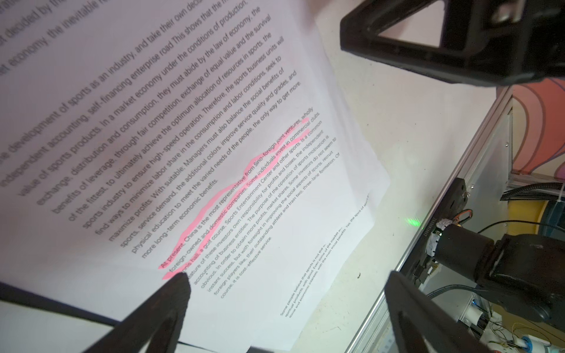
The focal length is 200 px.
| measured depth of point [316, 75] | 14.8 centimeters |
| point [72, 112]/point [245, 76] closer to camera | point [72, 112] |
| viewer distance to point [126, 301] | 11.7 centimeters |
